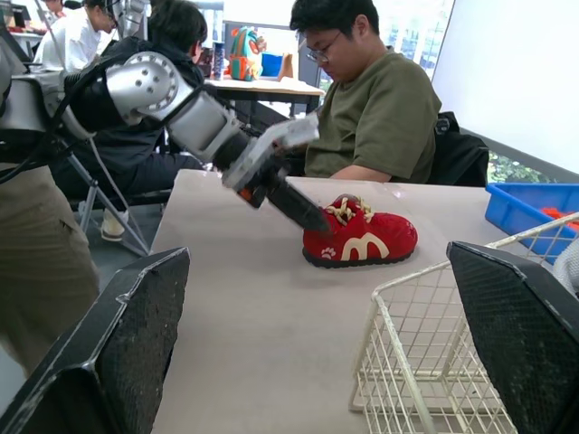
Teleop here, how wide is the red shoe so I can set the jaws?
78 mm
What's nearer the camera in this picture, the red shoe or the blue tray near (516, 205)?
the red shoe
